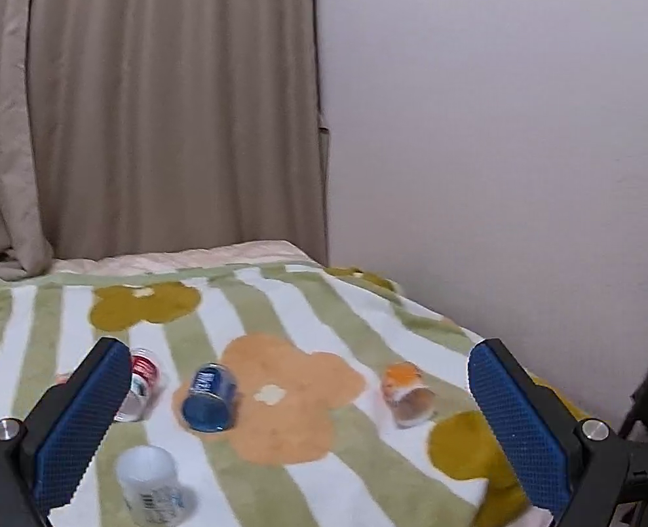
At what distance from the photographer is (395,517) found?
0.329 m

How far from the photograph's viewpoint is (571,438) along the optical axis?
0.071 m

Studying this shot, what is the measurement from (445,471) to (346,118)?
0.942 meters

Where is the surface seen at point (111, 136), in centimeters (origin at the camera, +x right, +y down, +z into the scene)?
(-62.4, -36.0, 102.6)

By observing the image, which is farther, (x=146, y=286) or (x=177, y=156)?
(x=177, y=156)

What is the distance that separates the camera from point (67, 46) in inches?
33.43

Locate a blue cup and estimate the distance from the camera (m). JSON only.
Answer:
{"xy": [209, 398], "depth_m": 0.455}

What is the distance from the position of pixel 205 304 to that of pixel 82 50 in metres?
0.839

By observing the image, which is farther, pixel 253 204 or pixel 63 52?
pixel 253 204

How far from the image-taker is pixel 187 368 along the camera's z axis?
542 millimetres

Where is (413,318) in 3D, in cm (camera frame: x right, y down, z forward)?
(14.8, 9.3, 65.7)

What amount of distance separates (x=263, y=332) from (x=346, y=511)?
0.336 m

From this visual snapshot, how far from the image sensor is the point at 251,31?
1121 millimetres

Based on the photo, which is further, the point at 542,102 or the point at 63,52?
the point at 63,52

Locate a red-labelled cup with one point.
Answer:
(141,384)

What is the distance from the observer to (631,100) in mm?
439

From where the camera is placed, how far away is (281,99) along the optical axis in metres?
1.213

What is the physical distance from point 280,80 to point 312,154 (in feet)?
0.874

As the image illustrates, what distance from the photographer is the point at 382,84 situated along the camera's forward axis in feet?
3.024
